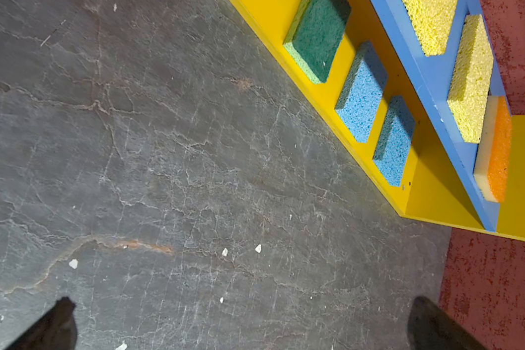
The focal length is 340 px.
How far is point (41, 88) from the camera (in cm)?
22.9
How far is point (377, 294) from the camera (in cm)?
55.9
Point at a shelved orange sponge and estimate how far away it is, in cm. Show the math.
Location: (495, 140)
Endpoints: (488, 200), (497, 96)
Size in pixels = √((497 - 488)² + (200 - 96)²) = 104 px
Physical size ≈ 13.0 cm
Depth = focal length × physical size / size in pixels = 340 × 13.0 / 104 = 42.5 cm
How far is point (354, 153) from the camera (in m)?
0.495
